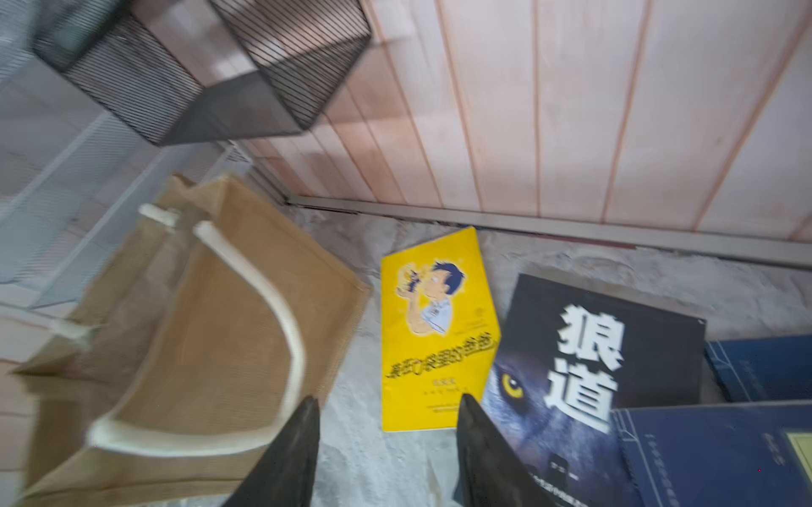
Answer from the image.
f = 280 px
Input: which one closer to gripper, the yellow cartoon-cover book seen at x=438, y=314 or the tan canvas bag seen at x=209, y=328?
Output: The tan canvas bag
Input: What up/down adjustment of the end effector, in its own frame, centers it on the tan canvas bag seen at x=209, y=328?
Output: Down by 7.1 cm
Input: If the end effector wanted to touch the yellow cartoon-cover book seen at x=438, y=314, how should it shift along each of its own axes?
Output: Right by 5.7 cm; down by 13.7 cm; forward by 22.2 cm
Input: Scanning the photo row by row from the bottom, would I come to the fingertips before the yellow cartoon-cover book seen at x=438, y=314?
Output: Yes
